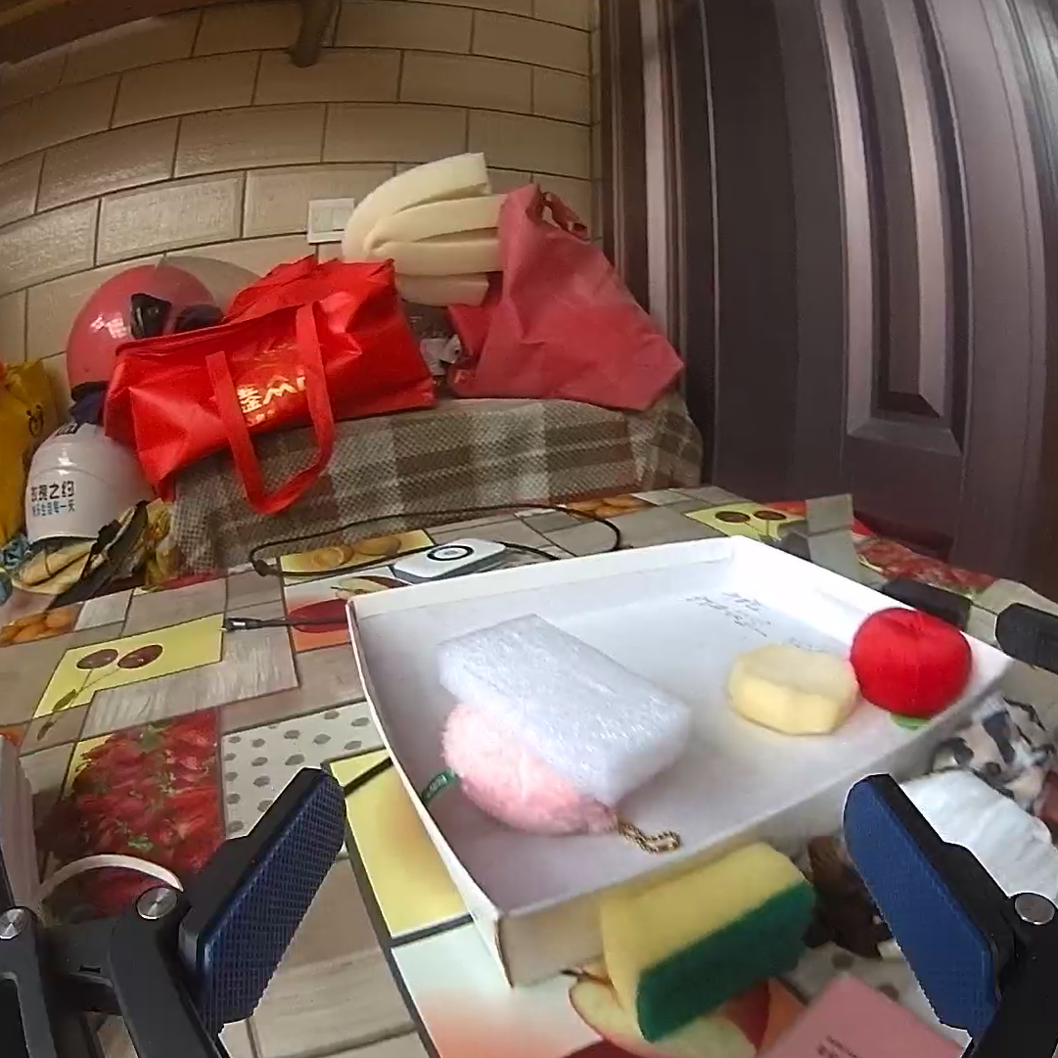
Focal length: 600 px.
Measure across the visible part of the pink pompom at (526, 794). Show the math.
Physical size ≈ 6.3 cm
Opposite edges: (444, 728), (574, 833)
Size in pixels = sqrt((574 - 444)^2 + (833 - 728)^2) = 167 px
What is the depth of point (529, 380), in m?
0.736
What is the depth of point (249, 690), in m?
0.318
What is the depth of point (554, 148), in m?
0.911
